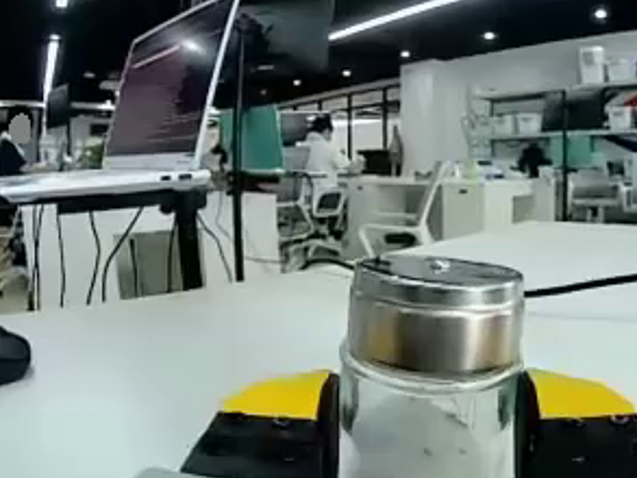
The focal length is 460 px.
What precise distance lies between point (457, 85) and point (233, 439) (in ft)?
18.983

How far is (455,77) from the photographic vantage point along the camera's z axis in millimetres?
5270

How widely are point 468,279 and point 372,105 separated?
226.63 inches

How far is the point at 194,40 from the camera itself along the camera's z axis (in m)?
0.576

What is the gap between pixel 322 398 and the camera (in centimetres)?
10.4

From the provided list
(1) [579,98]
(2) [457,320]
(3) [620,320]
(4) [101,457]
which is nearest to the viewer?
(2) [457,320]

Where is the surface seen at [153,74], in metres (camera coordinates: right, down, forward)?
(-0.270, -0.241, 0.657)

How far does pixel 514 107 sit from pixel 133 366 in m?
5.515

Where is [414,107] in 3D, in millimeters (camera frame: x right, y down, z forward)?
(1162, -1628, 5433)

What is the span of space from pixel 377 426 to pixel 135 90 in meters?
0.731

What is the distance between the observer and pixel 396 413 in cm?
10.0

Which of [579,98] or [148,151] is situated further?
[579,98]

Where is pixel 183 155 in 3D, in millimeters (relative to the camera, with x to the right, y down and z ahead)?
(-169, -96, 543)

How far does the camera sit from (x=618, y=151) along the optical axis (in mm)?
4081

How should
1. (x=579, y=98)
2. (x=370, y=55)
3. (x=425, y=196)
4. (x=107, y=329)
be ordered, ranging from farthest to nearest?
(x=370, y=55) > (x=579, y=98) > (x=425, y=196) > (x=107, y=329)

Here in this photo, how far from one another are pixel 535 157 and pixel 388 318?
17.521 feet

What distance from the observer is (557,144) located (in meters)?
3.297

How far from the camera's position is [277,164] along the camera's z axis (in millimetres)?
1698

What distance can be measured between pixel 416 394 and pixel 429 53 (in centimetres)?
581.9

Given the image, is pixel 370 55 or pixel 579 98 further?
pixel 370 55

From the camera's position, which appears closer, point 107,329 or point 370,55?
point 107,329

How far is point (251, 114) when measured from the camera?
5.540ft

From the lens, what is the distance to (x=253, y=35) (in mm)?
1778
